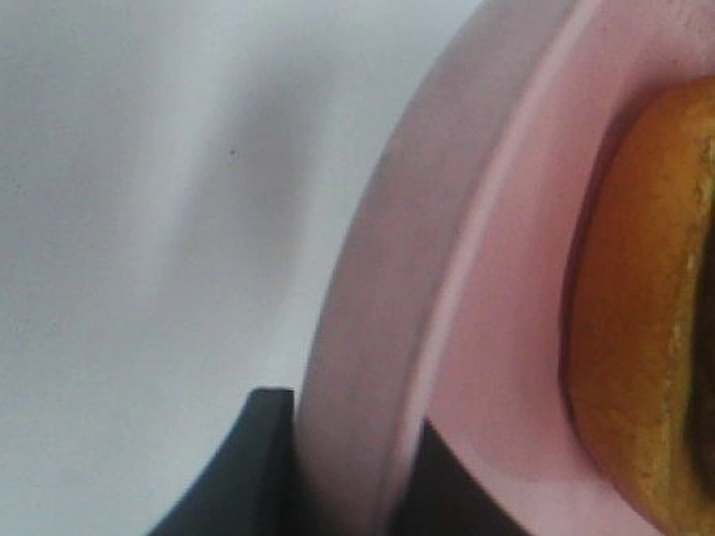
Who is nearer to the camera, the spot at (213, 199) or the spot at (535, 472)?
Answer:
The spot at (535, 472)
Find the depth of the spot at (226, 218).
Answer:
23.6 centimeters
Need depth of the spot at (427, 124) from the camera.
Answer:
9.8 centimeters
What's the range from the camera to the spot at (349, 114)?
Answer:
26.3 centimeters
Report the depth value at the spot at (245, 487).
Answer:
8.7 centimeters
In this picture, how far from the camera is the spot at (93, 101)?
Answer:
20.6 centimeters
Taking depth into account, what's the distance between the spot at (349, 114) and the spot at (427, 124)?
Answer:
16.9 centimeters
